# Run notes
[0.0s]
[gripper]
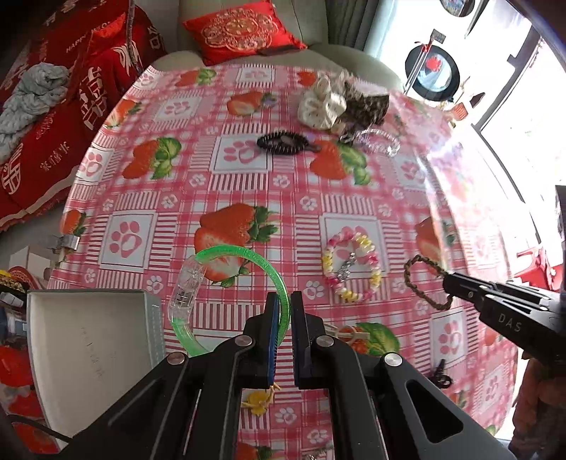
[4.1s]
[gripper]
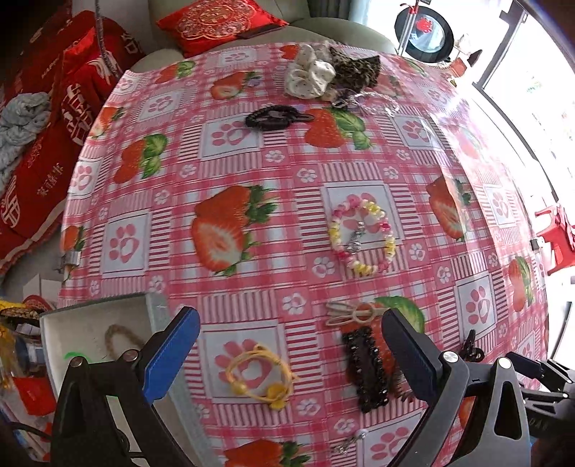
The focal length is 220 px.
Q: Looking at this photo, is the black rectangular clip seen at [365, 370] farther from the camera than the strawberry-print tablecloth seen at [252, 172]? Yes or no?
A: no
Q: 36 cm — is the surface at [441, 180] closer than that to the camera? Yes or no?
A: yes
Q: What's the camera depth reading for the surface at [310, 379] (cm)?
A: 16.1
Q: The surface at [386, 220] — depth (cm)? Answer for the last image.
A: 20.4
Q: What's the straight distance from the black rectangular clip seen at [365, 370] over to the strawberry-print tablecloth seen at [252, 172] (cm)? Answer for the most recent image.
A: 21.4
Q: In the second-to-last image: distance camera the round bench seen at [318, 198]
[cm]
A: 24.1
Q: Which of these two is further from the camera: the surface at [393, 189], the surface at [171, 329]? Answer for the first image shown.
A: surface at [393, 189]
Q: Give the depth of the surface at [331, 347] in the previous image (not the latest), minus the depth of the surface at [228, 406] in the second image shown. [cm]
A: -8.0
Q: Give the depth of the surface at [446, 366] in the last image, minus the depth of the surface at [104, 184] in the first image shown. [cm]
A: -16.0
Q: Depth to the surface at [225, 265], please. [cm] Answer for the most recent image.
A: 18.8
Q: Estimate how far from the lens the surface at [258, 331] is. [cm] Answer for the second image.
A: 17.2
